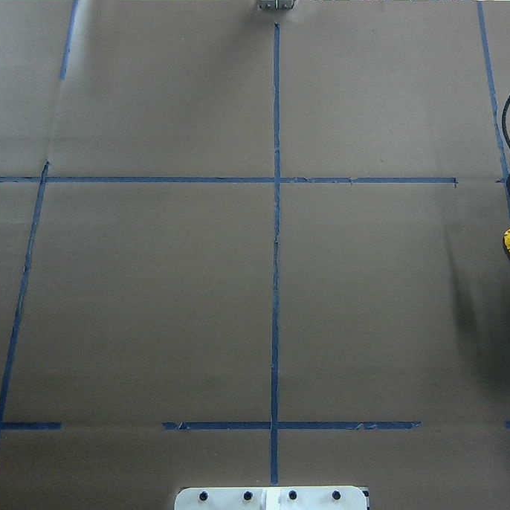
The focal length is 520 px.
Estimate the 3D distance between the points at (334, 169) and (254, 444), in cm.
46.6
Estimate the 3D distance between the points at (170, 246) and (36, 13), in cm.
57.6
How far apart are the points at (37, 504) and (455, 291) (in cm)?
68.2
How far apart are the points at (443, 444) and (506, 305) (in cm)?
23.7
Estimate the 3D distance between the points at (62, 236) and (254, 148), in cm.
35.6
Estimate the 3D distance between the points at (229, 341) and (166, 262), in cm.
16.8
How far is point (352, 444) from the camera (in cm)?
74.9
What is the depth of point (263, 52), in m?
0.989
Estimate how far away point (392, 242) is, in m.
0.858
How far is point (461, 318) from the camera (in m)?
0.818
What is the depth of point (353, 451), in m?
0.743
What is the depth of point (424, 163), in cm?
90.8
